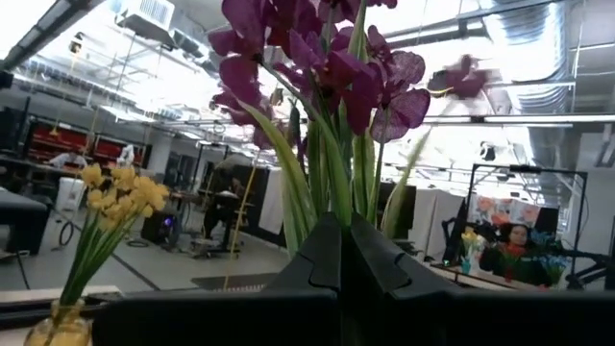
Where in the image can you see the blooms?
[335, 183]

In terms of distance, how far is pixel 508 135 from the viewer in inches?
157.28

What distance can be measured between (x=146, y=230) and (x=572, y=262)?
5.27 metres

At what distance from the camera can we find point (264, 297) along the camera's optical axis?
0.117 feet

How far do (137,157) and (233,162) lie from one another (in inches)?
58.68

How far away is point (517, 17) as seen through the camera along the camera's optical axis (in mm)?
2480

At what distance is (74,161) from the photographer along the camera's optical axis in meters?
4.51

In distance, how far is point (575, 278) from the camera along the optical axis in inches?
91.63

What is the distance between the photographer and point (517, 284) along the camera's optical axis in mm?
2483

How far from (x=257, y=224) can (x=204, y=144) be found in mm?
1729

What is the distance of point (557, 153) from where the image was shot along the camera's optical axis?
387.5 cm

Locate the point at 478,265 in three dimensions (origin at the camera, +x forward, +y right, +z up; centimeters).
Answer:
(271.8, 147.5, -80.4)

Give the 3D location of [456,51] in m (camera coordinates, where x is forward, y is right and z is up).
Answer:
(3.038, 1.440, 1.217)

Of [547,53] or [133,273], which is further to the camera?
[133,273]

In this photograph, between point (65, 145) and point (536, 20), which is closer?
point (536, 20)

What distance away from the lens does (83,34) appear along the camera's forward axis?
13.472 ft

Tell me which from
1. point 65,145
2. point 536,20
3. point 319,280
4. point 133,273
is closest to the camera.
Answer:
point 319,280

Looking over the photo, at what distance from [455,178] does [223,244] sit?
3.68 meters
